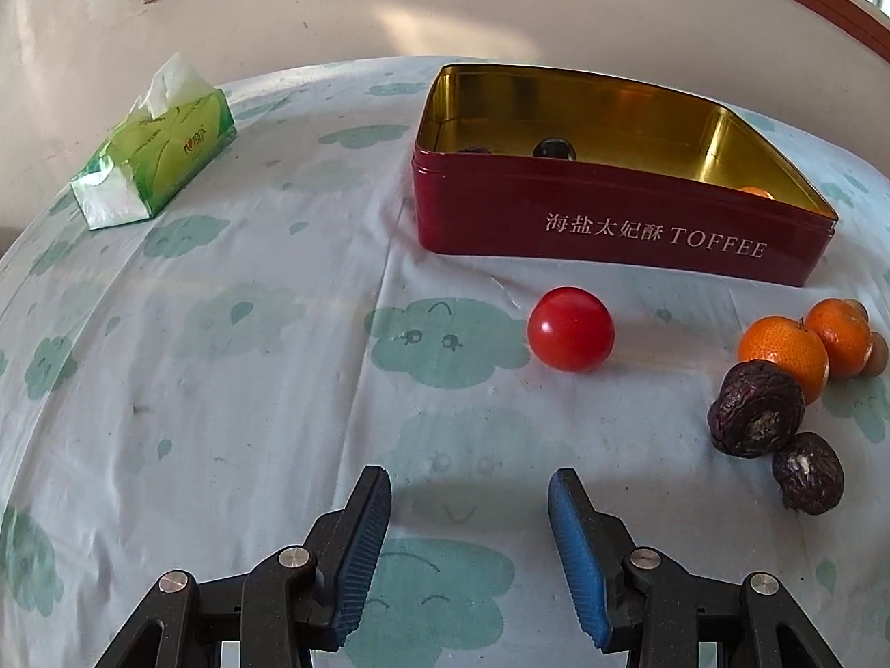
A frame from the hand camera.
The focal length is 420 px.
Input: Which thirds line could the green tissue pack reach without crossing the centre of the frame: right or left?
Output: Left.
Input: Rotating the picture 90 degrees counterclockwise, which would sit farther right, the green tissue pack or the red tomato at [569, 328]?
Output: The red tomato.
Input: Suppose a sound pulse were emitted from the camera. Which would it hit sooner, the dark round fruit at [561, 149] or the red tomato at [569, 328]?
Output: The red tomato.
Input: Going straight to the dark purple fruit at [755, 415] from the dark round fruit at [561, 149], does the wrist move toward the image's right or left side?
Output: Right.
Input: Suppose a laser rangefinder on the camera measures both. Which reflection returns later, the red tomato at [569, 328] or the green tissue pack?
Output: The green tissue pack.
Input: Turned a quarter turn clockwise, would the green tissue pack sit above the dark purple fruit at [755, 415] in the picture?
Output: Yes.
